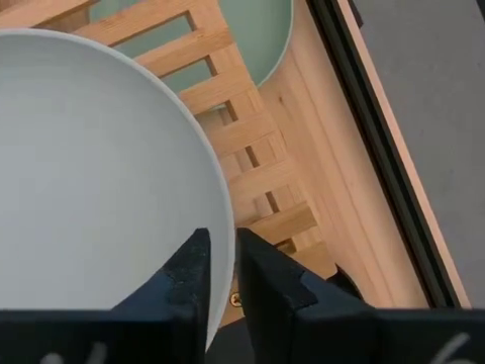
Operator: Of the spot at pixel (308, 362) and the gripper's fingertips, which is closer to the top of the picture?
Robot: The gripper's fingertips are nearer the top of the picture than the spot at pixel (308, 362).
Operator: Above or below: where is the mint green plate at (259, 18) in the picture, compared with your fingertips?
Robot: The mint green plate at (259, 18) appears above the fingertips in the picture.
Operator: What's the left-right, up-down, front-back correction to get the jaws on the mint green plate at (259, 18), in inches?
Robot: It needs 2.1 in to the right, 3.8 in up and 10.6 in forward.
